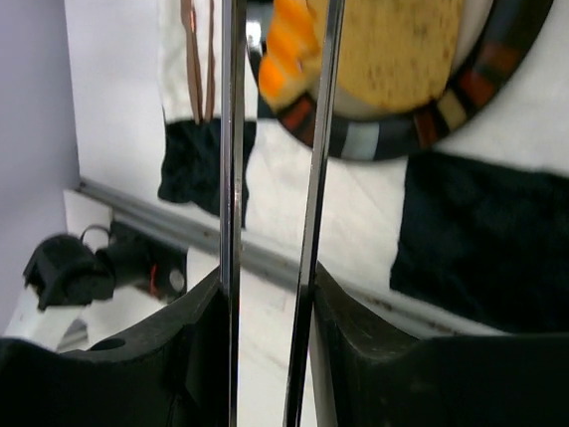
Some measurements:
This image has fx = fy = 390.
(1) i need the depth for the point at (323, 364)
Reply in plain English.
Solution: From the lens, the point at (323, 364) is about 7.9 centimetres away.
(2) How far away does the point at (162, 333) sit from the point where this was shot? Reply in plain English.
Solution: The camera sees the point at (162, 333) at a depth of 8.1 centimetres.
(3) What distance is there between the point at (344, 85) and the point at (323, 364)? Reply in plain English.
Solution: The distance of the point at (344, 85) from the point at (323, 364) is about 19.0 centimetres.
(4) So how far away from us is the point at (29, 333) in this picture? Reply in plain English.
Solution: Along the camera's viewing axis, the point at (29, 333) is 46.2 centimetres out.
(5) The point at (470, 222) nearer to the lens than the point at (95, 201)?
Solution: Yes.
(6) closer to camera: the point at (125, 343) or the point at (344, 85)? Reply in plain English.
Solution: Between the point at (125, 343) and the point at (344, 85), the one more in the foreground is the point at (125, 343).
